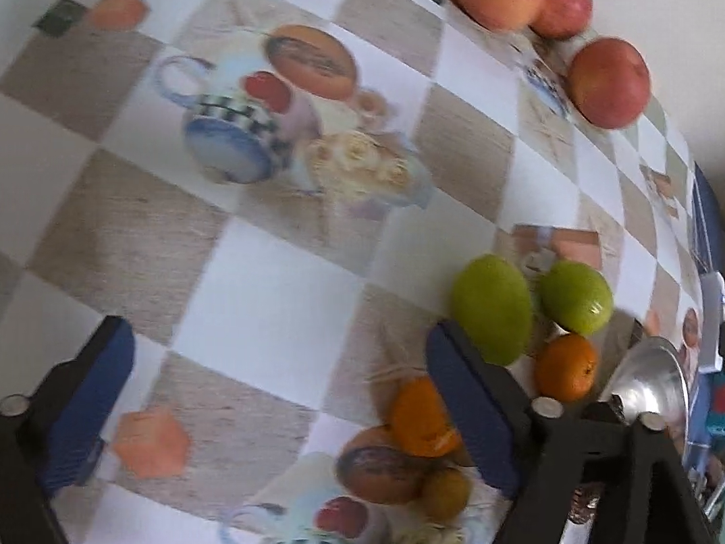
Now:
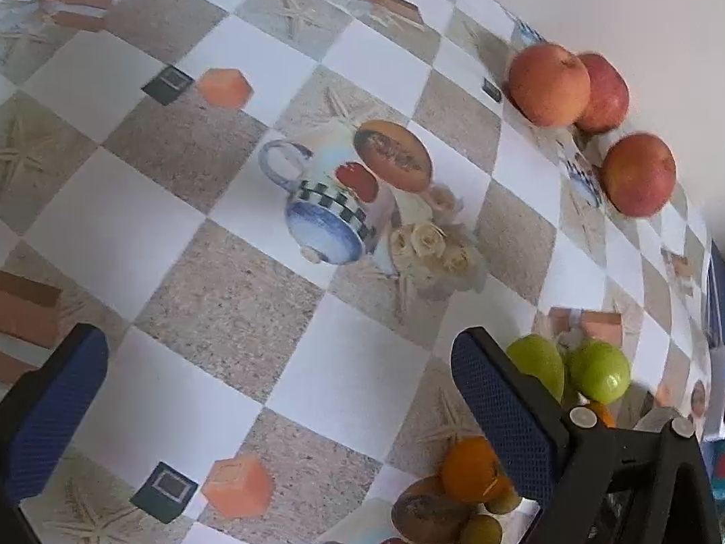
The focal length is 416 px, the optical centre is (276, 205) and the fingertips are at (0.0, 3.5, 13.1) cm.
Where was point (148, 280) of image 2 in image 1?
[39, 220]
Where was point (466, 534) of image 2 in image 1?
[429, 491]
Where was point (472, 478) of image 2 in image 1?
[427, 429]
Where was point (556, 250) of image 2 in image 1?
[516, 161]
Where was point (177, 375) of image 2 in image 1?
[70, 319]
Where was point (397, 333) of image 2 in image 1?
[323, 257]
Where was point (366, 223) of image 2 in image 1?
[279, 135]
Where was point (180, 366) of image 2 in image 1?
[74, 309]
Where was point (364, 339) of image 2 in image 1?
[286, 268]
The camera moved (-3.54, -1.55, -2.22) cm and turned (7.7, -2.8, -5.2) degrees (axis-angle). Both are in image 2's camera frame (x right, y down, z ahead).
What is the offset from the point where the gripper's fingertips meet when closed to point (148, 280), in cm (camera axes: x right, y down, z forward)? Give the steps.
Match in image 1: (39, 220)
Lens distortion: too large to triangulate
Estimated depth: about 17.9 cm
Right of the camera: about -5.7 cm
Down from the camera: about 3.4 cm
Offset = (right, down, depth) - fingertips = (-5.7, 3.4, 17.9) - (0.0, 3.5, 13.1) = (-5.7, -0.1, 4.8) cm
Is that point where the fingertips would close? no
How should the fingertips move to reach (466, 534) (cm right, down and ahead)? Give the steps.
Match in image 1: (429, 491)
Lens distortion: too large to triangulate
Estimated depth: about 14.7 cm
Right of the camera: about 9.8 cm
Down from the camera: about 17.0 cm
Offset = (right, down, depth) - fingertips = (9.8, 17.0, 14.7) - (0.0, 3.5, 13.1) = (9.8, 13.5, 1.6) cm
Is that point where the fingertips would close? no
